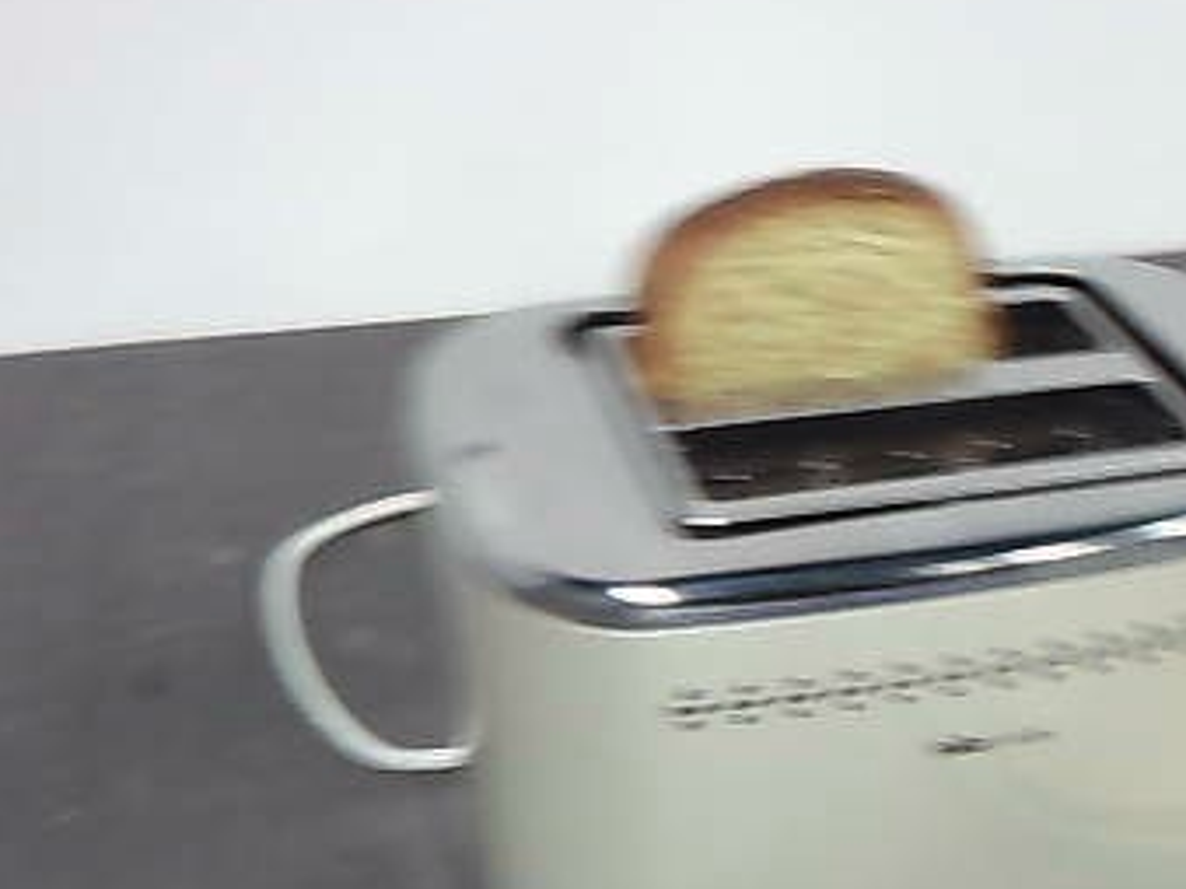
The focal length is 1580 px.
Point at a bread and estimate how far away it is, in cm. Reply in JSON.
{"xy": [806, 288], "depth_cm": 43.4}
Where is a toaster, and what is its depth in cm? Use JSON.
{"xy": [935, 684], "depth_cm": 39.1}
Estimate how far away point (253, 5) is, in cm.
73.4
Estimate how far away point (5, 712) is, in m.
0.590
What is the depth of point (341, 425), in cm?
75.7
